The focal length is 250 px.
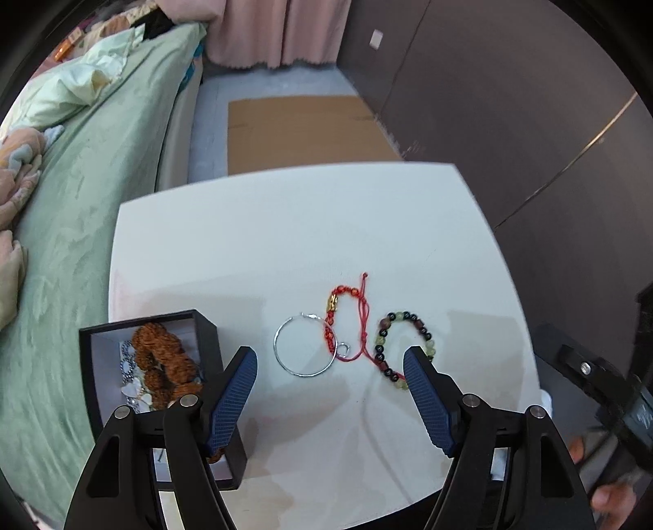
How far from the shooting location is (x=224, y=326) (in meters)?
0.191

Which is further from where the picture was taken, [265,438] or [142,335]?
[265,438]

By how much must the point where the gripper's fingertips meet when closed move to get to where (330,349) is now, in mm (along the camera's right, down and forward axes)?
(2, 19, 70)

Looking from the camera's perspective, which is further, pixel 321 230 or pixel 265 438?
pixel 321 230

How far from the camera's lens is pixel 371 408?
18.9 cm

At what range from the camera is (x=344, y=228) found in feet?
0.789

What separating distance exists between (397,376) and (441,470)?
112 mm

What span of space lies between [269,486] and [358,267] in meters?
0.210

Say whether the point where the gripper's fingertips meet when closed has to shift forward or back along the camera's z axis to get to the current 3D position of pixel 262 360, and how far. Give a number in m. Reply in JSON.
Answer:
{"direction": "forward", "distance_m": 0.058}

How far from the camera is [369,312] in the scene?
0.217 m

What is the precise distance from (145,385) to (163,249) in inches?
4.97

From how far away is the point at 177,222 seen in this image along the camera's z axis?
21.2 cm

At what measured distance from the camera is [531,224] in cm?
46.9

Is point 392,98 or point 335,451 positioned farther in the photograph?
point 392,98

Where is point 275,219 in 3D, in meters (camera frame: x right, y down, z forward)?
(-0.050, -0.061, 0.231)

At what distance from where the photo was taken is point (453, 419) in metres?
0.064

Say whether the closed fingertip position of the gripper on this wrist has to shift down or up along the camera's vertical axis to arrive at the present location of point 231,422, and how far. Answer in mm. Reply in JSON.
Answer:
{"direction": "down", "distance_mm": 18}

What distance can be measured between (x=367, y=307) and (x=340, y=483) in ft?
0.522

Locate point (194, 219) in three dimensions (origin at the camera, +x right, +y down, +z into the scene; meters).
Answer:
(-0.132, -0.063, 0.217)

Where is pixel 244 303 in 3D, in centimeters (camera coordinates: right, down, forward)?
(-7.0, 1.7, 20.1)

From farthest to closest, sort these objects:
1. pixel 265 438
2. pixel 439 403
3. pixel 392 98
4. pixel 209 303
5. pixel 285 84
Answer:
1. pixel 285 84
2. pixel 392 98
3. pixel 209 303
4. pixel 265 438
5. pixel 439 403

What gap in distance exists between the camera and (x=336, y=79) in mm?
1122

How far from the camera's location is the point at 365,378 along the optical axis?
0.647 feet

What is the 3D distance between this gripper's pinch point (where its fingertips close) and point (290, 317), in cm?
8.0

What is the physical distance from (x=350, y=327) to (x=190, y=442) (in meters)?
0.167

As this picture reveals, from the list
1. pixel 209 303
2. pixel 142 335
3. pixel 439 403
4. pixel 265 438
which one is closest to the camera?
pixel 439 403

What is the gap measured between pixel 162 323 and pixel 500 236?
0.761 m
